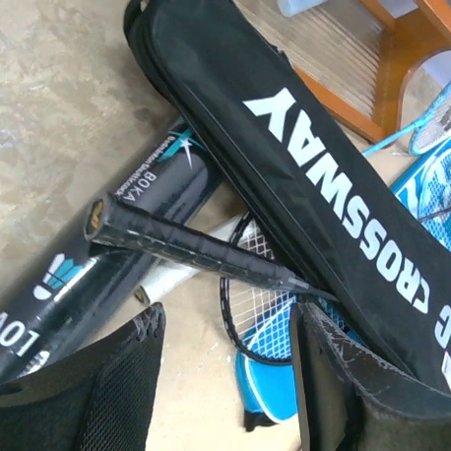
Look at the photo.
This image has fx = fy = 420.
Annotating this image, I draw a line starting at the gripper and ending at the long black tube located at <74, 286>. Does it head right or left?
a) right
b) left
b

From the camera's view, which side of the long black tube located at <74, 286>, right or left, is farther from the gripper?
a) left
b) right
a

